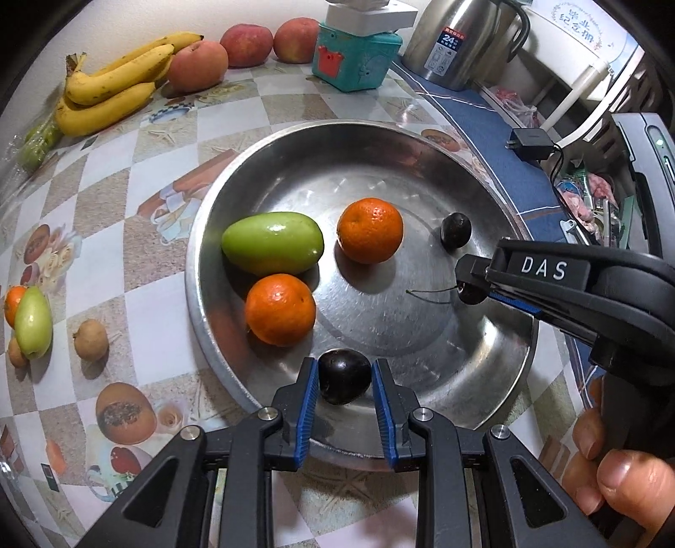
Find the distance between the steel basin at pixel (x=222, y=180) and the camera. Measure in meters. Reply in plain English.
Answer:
The camera is 0.131 m from the steel basin at pixel (x=222, y=180).
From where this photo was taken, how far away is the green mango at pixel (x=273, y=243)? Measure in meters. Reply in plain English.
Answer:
0.127 m.
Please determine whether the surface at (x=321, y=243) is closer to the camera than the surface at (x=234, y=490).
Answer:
No.
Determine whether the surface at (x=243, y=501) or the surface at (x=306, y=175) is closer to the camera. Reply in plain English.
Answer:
The surface at (x=243, y=501), it seems.
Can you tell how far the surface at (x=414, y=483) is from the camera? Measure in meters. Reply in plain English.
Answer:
Depth: 0.133 m.
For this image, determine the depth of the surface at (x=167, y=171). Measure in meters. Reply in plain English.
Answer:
Roughly 0.158 m.
